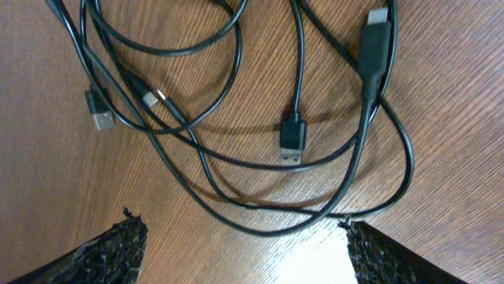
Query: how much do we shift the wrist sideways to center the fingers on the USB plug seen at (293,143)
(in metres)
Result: right by 0.024 m
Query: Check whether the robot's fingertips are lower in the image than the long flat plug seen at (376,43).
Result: yes
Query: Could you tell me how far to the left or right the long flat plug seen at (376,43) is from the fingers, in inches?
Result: right by 2.3 in
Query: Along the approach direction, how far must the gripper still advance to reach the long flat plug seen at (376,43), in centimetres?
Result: 5.3 cm
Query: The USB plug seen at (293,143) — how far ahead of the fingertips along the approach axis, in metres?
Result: 0.060 m
